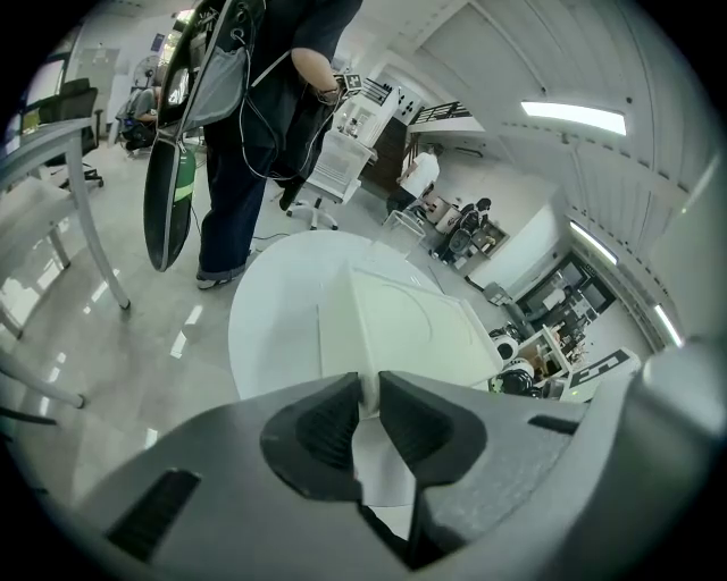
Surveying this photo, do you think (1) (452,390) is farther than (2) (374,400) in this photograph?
No

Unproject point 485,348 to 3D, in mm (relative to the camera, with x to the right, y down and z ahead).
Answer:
(183, 92, 221)

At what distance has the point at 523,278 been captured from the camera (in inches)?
138.05

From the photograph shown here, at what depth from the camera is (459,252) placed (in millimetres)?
3262

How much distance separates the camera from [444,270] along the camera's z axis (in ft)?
10.232

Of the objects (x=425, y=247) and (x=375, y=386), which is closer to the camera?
(x=375, y=386)

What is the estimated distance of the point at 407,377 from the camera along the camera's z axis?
9.5cm

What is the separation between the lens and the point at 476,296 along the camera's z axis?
3240 millimetres

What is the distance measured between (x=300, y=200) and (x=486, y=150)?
504.0 cm

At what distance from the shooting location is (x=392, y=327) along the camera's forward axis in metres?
0.145

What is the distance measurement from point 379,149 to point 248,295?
17.850 feet

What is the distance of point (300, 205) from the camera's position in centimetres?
163.7

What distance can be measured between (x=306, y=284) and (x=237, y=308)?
3.71 inches

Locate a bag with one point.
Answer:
[220, 89]

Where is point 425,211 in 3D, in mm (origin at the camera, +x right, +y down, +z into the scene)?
(1648, -2099, 4293)

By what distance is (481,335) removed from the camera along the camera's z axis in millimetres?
234

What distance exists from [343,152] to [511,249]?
3782mm

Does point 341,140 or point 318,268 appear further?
point 341,140
